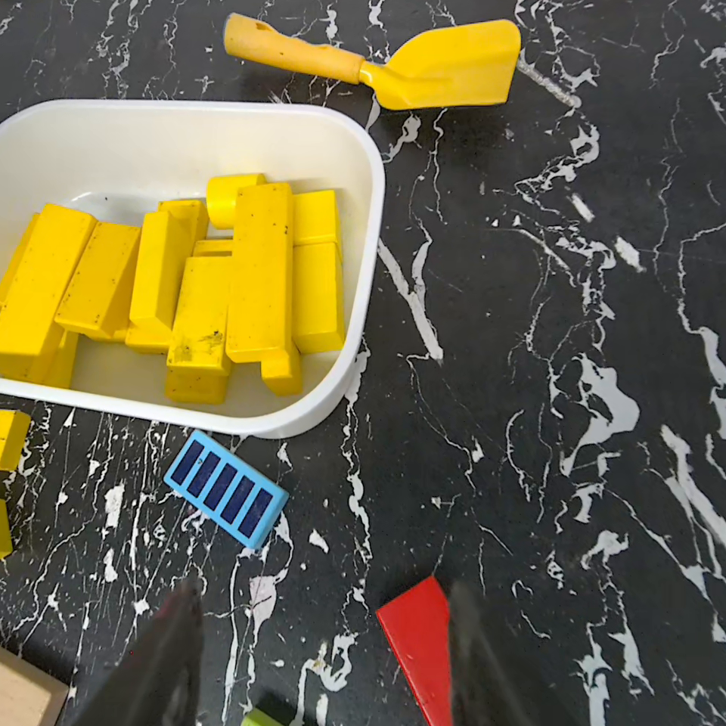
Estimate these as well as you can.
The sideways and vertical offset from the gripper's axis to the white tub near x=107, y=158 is fourteen centimetres left and three centimetres up.
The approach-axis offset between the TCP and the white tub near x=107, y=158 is twenty-seven centimetres.
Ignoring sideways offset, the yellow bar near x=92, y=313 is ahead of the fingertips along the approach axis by seventeen centimetres.
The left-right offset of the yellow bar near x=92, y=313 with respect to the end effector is twelve centimetres left.
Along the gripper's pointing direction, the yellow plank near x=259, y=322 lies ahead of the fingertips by sixteen centimetres.
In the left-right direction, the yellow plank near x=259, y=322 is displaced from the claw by three centimetres left.
